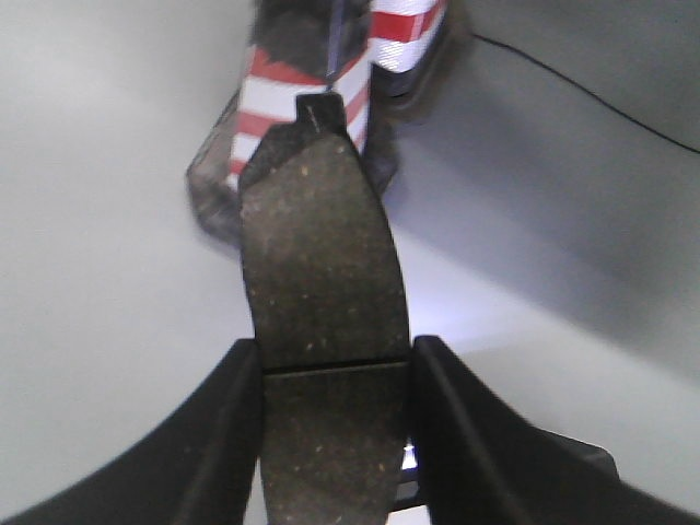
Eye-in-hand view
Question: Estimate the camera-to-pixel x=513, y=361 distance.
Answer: 111 cm

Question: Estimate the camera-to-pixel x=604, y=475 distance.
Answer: 8 cm

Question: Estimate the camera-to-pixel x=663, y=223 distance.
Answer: 123 cm

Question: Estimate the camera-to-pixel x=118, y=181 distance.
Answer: 110 cm

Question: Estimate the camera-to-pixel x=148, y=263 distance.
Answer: 106 cm

